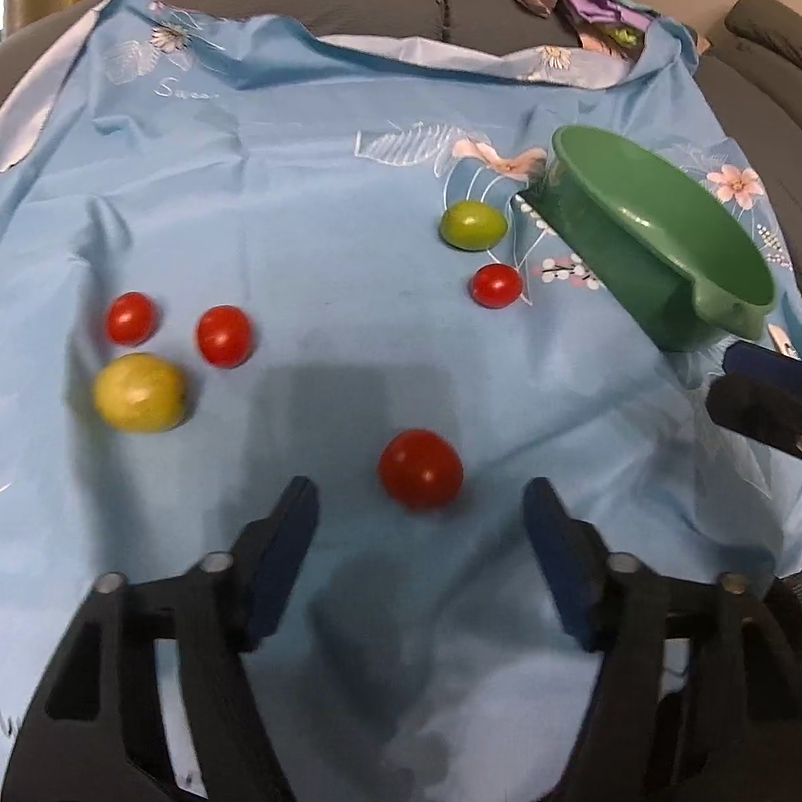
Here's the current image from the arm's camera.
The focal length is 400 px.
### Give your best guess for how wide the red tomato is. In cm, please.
3.2 centimeters

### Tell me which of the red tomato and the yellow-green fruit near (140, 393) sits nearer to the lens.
the yellow-green fruit

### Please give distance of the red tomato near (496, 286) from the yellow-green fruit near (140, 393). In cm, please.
18.4 centimeters

